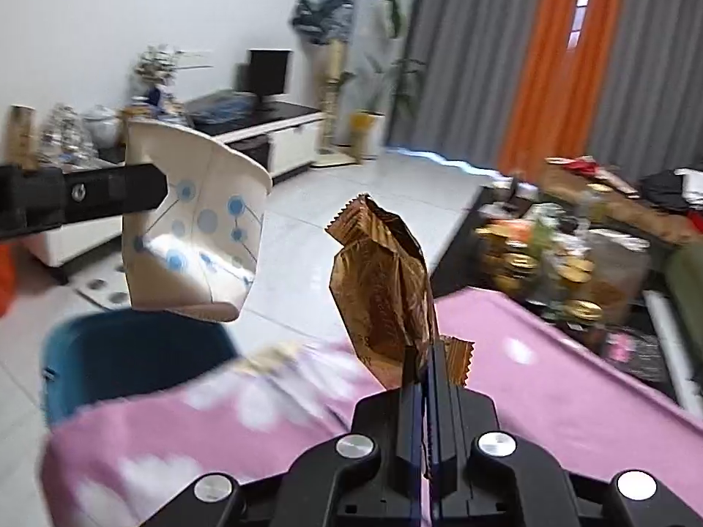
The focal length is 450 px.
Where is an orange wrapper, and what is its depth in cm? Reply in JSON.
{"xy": [380, 285], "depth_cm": 11.7}
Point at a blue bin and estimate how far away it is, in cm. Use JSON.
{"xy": [112, 354], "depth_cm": 39.6}
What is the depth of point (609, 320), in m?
1.055
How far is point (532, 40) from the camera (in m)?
3.170
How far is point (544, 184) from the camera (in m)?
2.249
